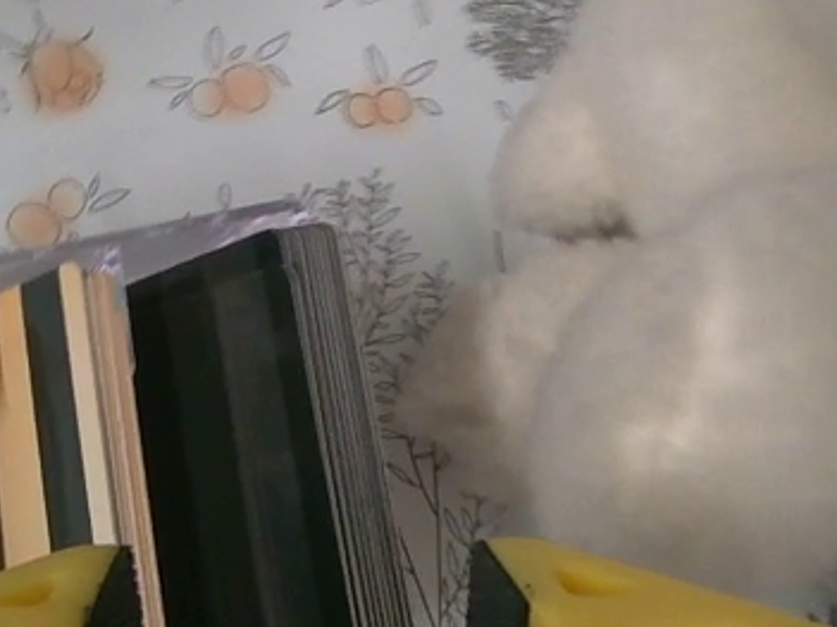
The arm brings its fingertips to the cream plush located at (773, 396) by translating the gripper 5.5 cm right, 0.9 cm up and 2.0 cm forward.
